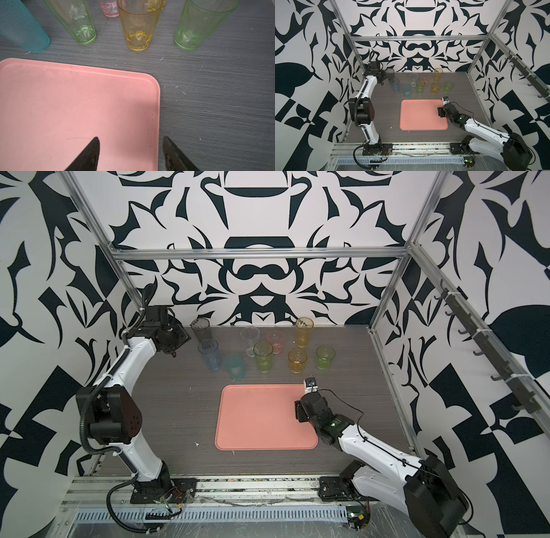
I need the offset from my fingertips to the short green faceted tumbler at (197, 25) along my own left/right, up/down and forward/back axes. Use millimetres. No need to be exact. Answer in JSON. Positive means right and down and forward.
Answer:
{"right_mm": 123, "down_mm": -102, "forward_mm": 140}
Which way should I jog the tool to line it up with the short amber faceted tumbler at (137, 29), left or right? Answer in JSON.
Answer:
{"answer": "right"}
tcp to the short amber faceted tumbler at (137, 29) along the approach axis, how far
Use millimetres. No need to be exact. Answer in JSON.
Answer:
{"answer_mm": 149}
